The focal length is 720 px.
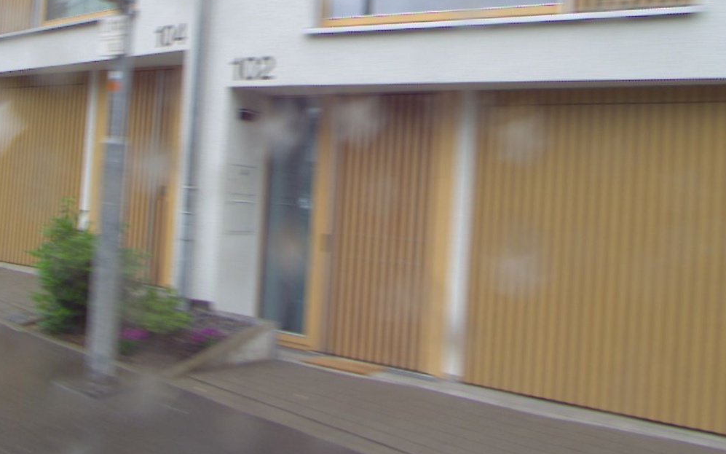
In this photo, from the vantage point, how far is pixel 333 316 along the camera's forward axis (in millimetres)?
6978

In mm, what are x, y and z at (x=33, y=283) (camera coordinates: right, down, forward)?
(-3571, 596, 7628)

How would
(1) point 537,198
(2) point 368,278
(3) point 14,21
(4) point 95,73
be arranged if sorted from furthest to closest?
(3) point 14,21
(4) point 95,73
(2) point 368,278
(1) point 537,198

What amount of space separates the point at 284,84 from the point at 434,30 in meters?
1.37

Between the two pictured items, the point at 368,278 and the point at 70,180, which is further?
the point at 70,180

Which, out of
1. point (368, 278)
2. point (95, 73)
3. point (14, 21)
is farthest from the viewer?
point (14, 21)

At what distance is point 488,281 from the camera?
5748 millimetres

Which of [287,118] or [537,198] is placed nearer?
[537,198]

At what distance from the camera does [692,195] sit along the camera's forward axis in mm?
5054

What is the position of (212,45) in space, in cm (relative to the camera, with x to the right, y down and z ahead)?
(-137, -159, 639)

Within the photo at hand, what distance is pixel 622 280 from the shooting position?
17.3ft

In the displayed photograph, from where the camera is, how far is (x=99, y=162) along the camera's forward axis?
7.99m

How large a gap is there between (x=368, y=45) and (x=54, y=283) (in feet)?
14.8

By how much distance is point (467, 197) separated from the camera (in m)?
5.81

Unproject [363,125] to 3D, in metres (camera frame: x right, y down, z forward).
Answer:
(0.00, -0.86, 6.33)

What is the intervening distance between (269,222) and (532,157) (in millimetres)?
2359

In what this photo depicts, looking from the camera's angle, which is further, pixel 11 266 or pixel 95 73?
pixel 11 266

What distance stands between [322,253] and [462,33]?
107 inches

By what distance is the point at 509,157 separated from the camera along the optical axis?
18.7 ft

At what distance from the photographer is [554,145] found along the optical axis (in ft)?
18.0

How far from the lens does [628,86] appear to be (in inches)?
196

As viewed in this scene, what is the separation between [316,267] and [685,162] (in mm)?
3490

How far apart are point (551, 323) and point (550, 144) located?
1292mm
